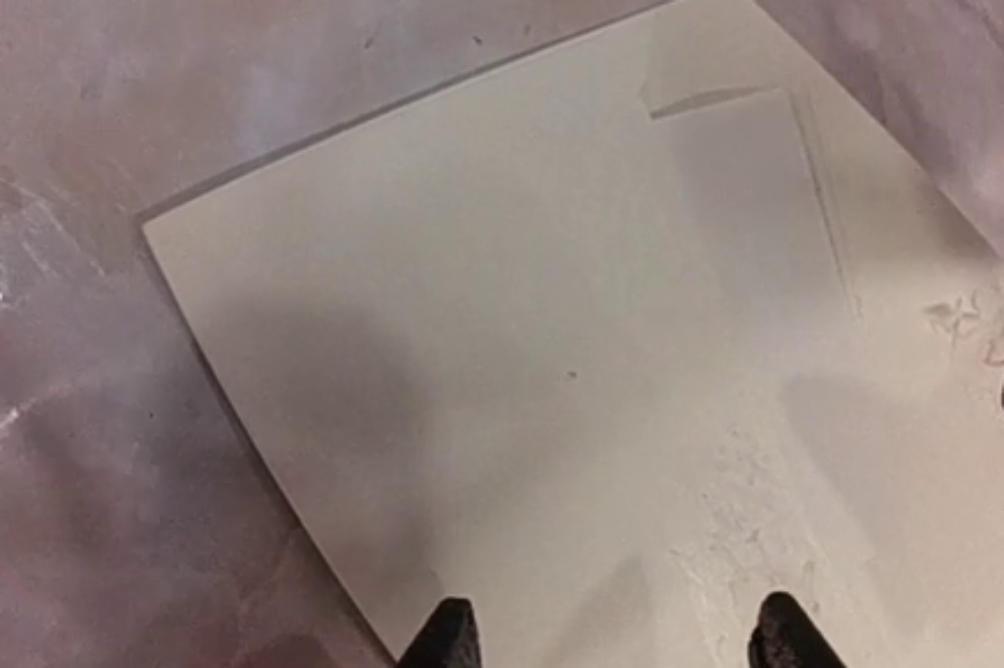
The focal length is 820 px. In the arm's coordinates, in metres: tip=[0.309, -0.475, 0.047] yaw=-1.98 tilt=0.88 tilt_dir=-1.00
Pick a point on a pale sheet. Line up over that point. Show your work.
Pale sheet: at (544, 338)
Going straight down, the gripper lands at: (490, 584)
Gap right in the picture ~ 0.011 m
Gap up in the picture ~ 0.042 m
Picture right, in the arm's axes = (cos(yaw), sin(yaw)) = (cos(-1.98), sin(-1.98)) = (-0.398, -0.917)
Picture up, in the arm's axes = (-sin(yaw), cos(yaw)) = (0.917, -0.398)
Move = gap right * picture right + gap up * picture up = 0.011 * (-0.398, -0.917) + 0.042 * (0.917, -0.398) = (0.034, -0.027) m
New position = tip + move = (0.309, -0.475) + (0.034, -0.027) = (0.343, -0.502) m
Length of the move = sqrt(0.034**2 + (-0.027)**2) = 0.043 m
Lined up already (within 0.02 m)? 0.043 >= 0.02, so no
